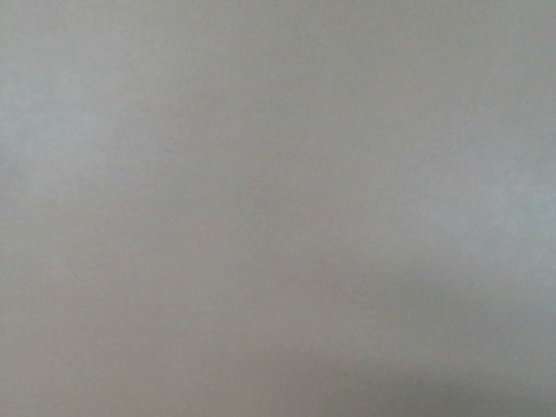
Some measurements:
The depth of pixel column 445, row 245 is 591 millimetres.
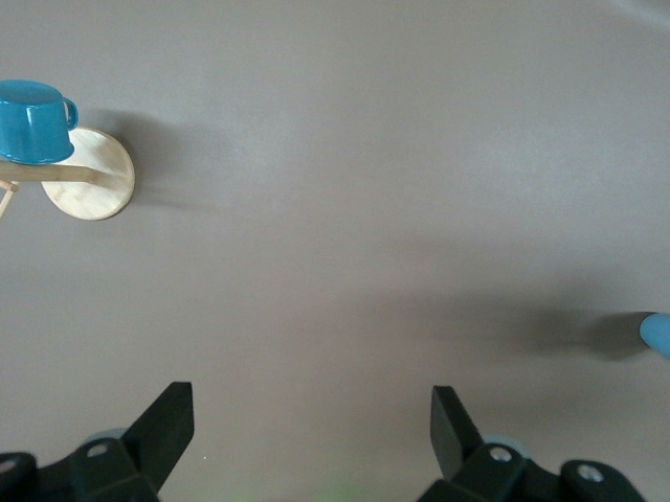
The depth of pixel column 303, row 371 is 637 millimetres.
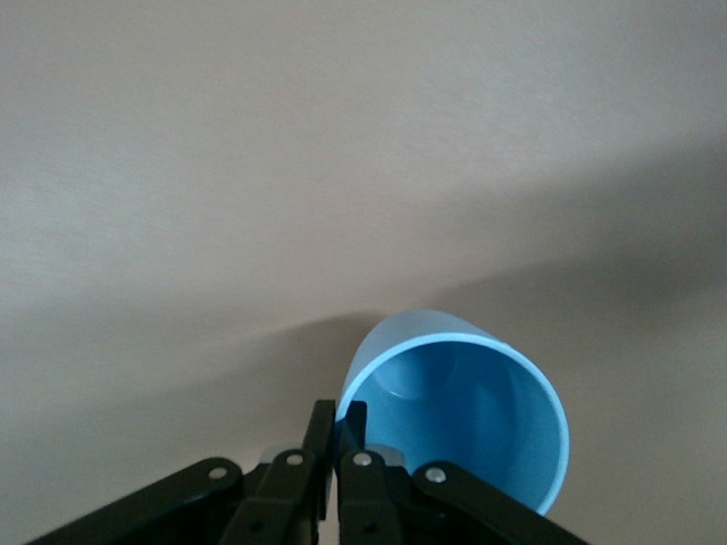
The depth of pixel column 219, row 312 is 276 millimetres.
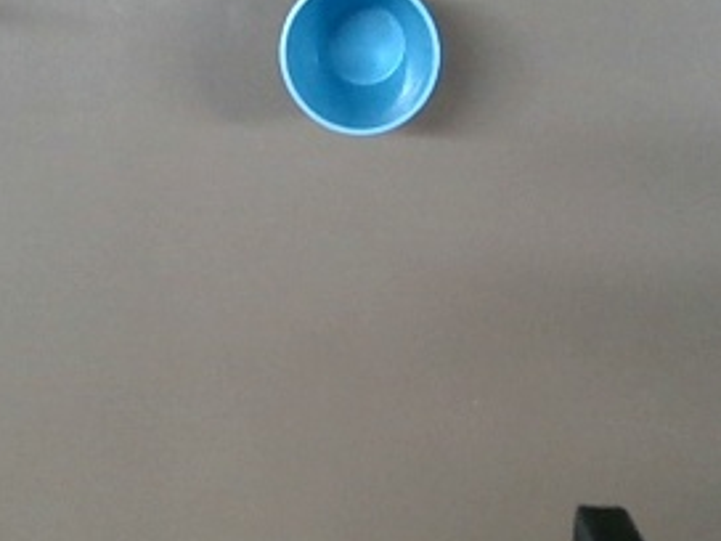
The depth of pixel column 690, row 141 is 601 millimetres.
